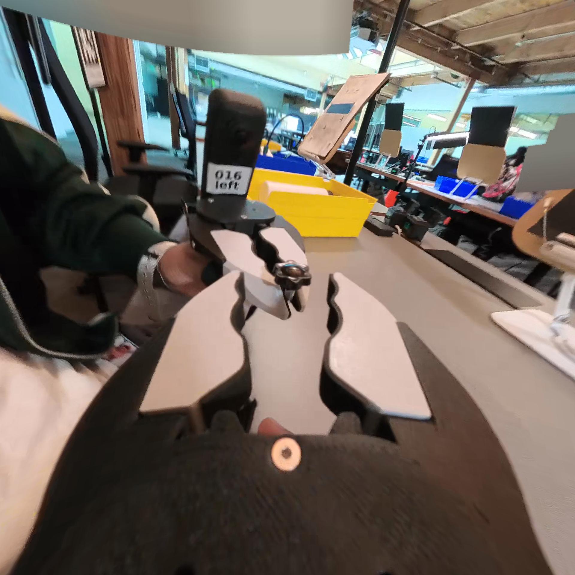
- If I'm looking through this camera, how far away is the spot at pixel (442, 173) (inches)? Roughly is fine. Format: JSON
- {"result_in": 123}
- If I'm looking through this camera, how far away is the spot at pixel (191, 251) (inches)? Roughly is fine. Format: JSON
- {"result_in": 9}
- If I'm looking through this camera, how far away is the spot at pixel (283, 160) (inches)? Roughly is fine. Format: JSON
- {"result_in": 33}
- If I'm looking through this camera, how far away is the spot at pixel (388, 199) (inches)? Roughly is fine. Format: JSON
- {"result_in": 148}
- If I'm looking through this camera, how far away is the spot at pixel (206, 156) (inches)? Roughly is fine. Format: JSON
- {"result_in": 8}
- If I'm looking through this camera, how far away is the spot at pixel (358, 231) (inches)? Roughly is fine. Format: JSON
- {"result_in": 24}
